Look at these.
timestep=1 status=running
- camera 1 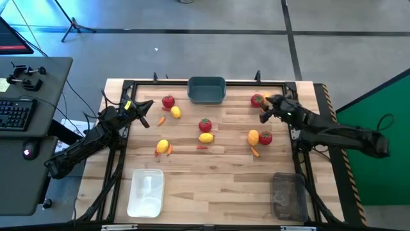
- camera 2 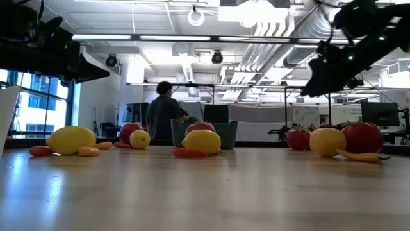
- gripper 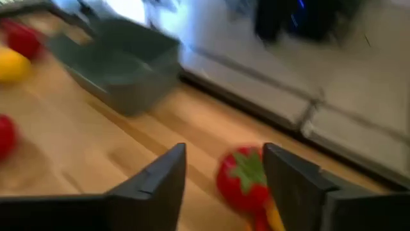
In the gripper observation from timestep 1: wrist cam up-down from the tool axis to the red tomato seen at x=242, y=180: Down 7.4 cm.
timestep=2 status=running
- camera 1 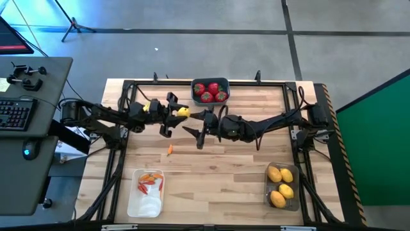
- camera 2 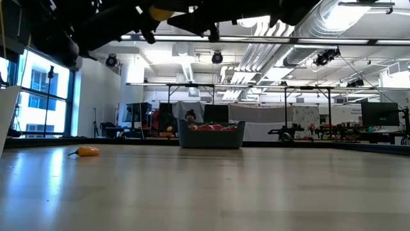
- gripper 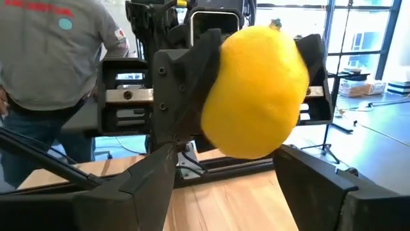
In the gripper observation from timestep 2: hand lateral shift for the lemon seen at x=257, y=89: Right 0.8 cm.
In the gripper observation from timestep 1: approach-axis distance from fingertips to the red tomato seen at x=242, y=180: 7.2 cm.
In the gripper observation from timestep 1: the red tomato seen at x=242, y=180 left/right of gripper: Right.
